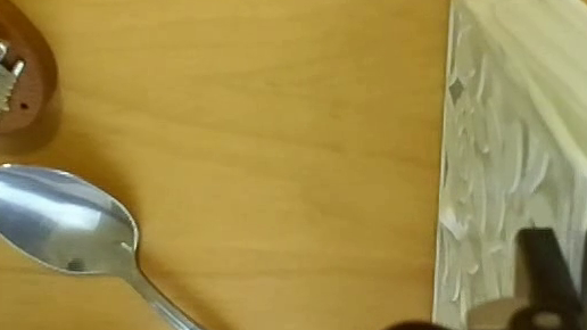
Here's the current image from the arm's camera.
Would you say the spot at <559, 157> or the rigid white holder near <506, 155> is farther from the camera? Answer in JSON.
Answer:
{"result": "rigid white holder near <506, 155>"}
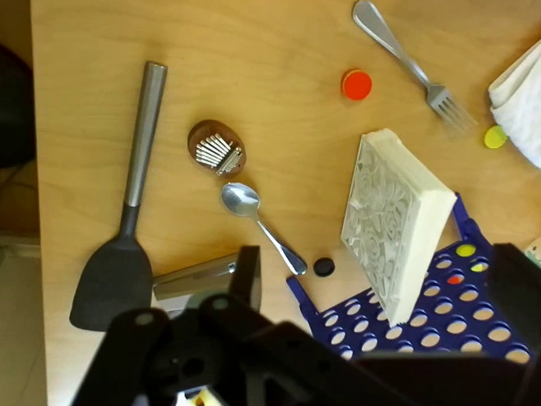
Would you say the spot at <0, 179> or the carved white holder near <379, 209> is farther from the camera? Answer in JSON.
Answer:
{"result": "spot at <0, 179>"}
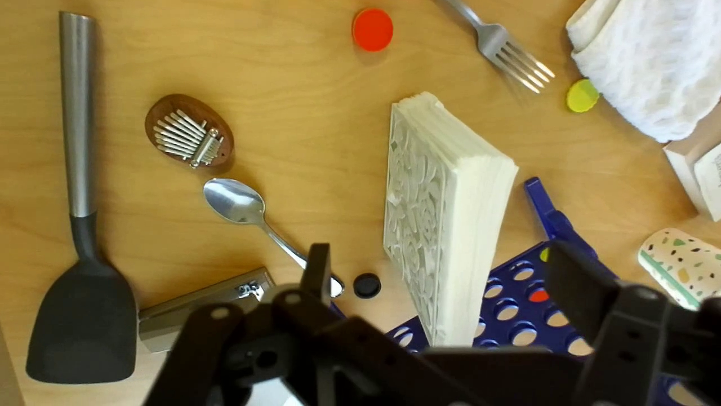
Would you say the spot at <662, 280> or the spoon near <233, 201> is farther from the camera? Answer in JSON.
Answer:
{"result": "spot at <662, 280>"}
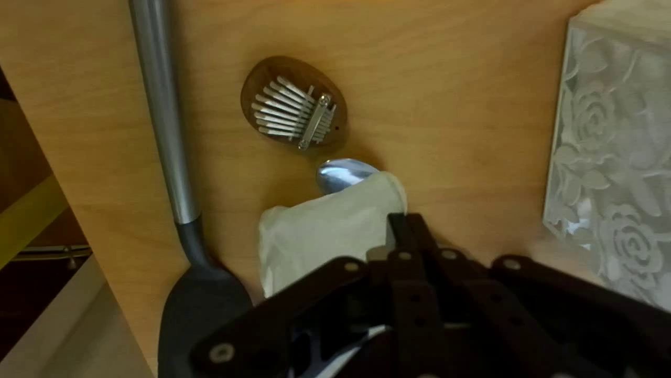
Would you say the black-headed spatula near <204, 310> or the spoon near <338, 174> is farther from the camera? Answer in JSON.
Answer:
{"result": "black-headed spatula"}
